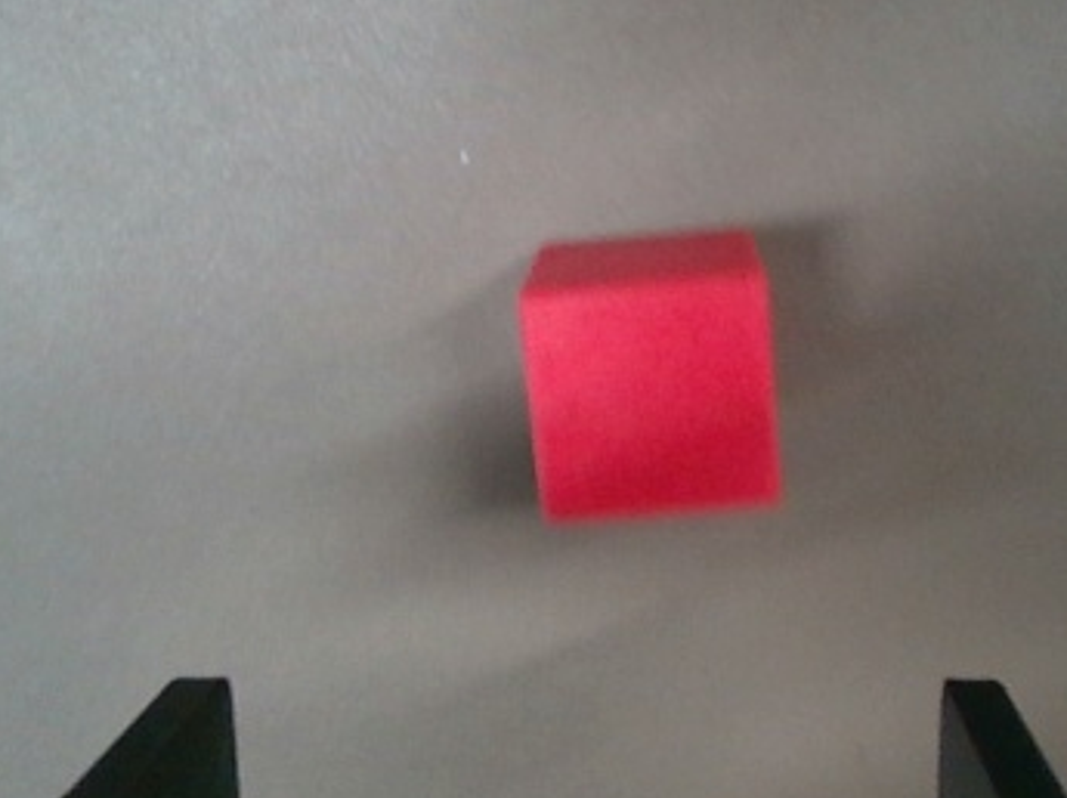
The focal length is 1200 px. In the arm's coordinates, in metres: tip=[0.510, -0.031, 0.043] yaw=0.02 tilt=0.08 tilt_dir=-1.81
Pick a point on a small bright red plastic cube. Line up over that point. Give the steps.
Small bright red plastic cube: pixel (644, 335)
Spot straight below the gripper: (613, 607)
Gap right in the image ≈ 0.008 m
Gap up in the image ≈ 0.057 m
Image right, in the arm's axes = (cos(yaw), sin(yaw)) = (cos(0.02), sin(0.02)) = (1.000, 0.020)
Image up, in the arm's axes = (-sin(yaw), cos(yaw)) = (-0.020, 1.000)
Move = gap right × image right + gap up × image up = 0.008 × (1.000, 0.020) + 0.057 × (-0.020, 1.000) = (0.007, 0.057) m
Target = tip + move = (0.510, -0.031) + (0.007, 0.057) = (0.517, 0.026) m
Length of the move = √(0.007² + 0.057²) = 0.057 m
Lined up before the move (within 0.02 m)? 0.057 ≥ 0.02, so no
